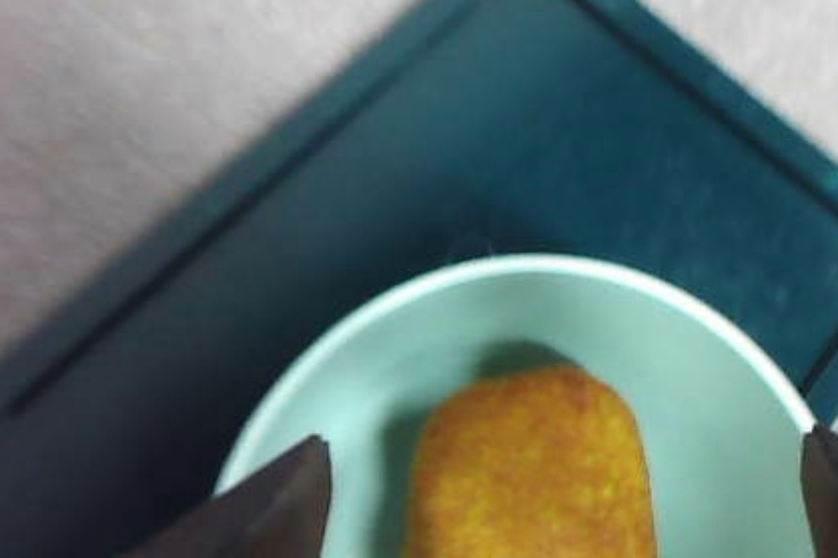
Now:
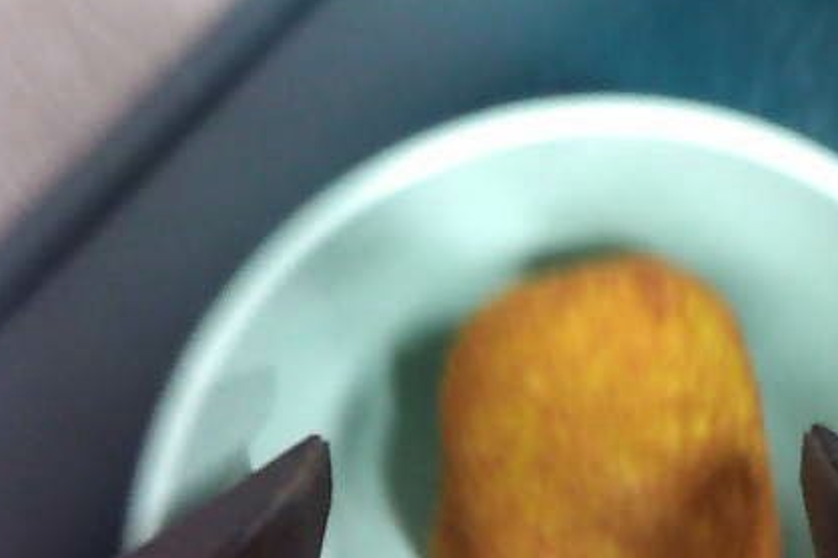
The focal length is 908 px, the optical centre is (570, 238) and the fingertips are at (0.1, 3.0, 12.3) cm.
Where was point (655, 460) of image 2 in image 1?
[573, 515]
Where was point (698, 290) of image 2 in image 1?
[608, 390]
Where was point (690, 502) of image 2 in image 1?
[598, 548]
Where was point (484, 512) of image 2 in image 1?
[446, 552]
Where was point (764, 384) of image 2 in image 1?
[652, 463]
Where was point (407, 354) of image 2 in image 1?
[384, 432]
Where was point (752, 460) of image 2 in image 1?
[643, 519]
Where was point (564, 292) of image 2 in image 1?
[511, 388]
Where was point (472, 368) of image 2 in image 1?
[440, 441]
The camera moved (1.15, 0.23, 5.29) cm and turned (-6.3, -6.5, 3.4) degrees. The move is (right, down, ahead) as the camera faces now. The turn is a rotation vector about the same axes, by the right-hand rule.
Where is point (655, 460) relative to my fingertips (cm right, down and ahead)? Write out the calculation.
In image 1: (573, 515)
Lens distortion: small
Without the rotation = (573, 515) rotated by (6.3, 6.5, -3.4) degrees = (688, 407)
Disparity in y = 407 − 460 = -53 px
Pixels from centre = 407 − 238 = 169 px
Depth = (focal length × move down − pixels from centre × move ahead) / disparity = (908 × 0.23 − 169 × 5.29) / (-53) = (208.84 − 894.01) / (-53) = -685.17 / (-53) = 12.9 cm
Right of the camera = (x − centre x) × depth / focal length = (655 − 570) × 12.9 / 908 = 1.2 cm
Down from the camera = (y − centre y) × depth / focal length = (460 − 238) × 12.9 / 908 = 3.2 cm
From the fingertips = (right, down, depth) − fingertips = (1.2, 3.2, 12.9) − (0.1, 3.0, 12.3) = (1.1, 0.2, 0.6) cm
Between the fingers? yes
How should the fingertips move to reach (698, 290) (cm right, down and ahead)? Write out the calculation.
In image 1: (608, 390)
Lens distortion: small, but the parallax is too slight for a reliable depth
Depth by eye ≈ 15.0 cm
Right of the camera = (x − centre x) × depth / focal length = (698 − 570) × 15.0 / 908 = 2.1 cm
Down from the camera = (y − centre y) × depth / focal length = (290 − 238) × 15.0 / 908 = 0.9 cm
From the fingertips = (right, down, depth) − fingertips = (2.1, 0.9, 15.0) − (0.1, 3.0, 12.3) = (2.0, -2.1, 2.7) cm
Between the fingers? no
